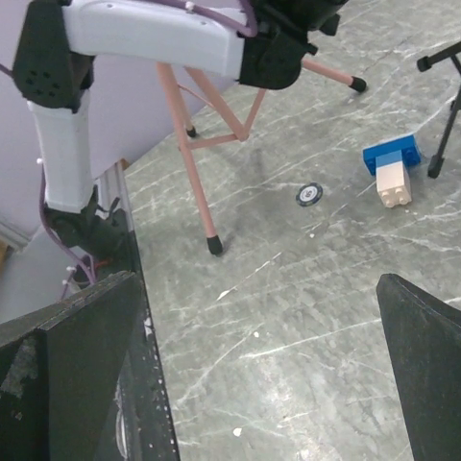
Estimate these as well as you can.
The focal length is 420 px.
What's the z-distance of the small round disc seen at x=308, y=196 from the camera in cm? Roughly is fine. Reply in plain English.
58cm from the camera.
In image terms, is the small round disc seen at x=308, y=196 left of the end effector?
No
